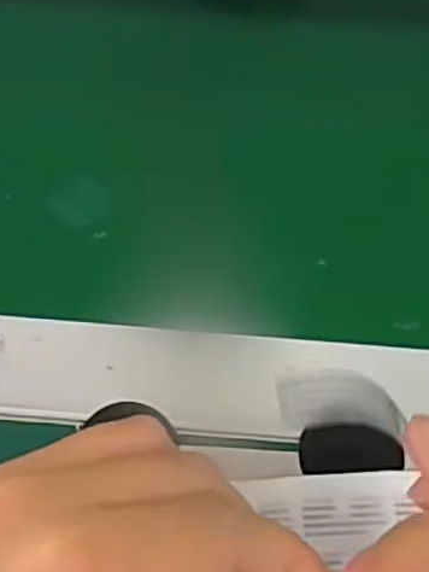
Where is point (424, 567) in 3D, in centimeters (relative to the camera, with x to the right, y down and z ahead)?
(4.1, 5.5, 15.5)

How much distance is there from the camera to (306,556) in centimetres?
17.4

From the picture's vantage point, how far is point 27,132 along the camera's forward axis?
736 millimetres

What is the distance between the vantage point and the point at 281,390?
12.01 inches

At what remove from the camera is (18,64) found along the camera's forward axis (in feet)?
2.360

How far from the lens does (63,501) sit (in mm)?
147

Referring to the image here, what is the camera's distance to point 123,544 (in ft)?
0.466

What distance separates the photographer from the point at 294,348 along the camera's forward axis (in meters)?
0.308

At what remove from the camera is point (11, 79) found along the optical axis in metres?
0.726

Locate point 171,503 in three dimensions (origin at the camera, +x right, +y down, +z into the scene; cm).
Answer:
(-0.8, 4.2, 15.3)

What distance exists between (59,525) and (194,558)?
27 mm

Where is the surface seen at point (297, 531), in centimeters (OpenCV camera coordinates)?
(1.8, 5.5, 17.6)

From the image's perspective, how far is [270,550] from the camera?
0.168 meters
